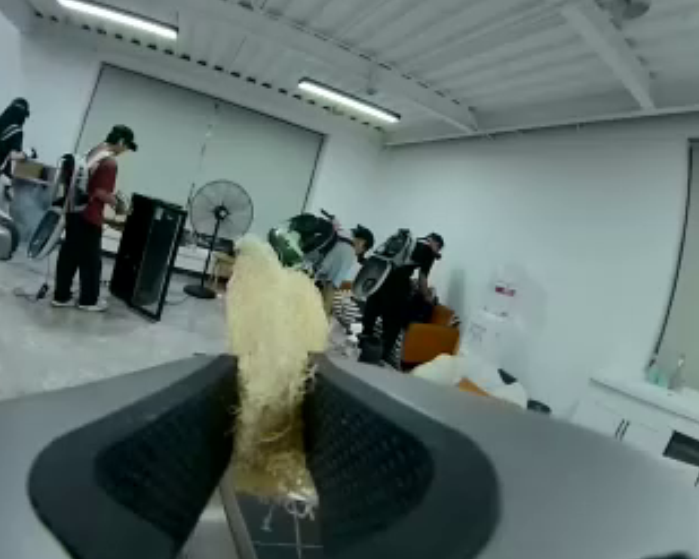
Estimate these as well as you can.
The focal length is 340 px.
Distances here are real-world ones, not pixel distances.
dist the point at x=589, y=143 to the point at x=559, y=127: 38 cm
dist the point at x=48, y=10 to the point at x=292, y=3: 340 cm
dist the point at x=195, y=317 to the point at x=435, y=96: 350 cm
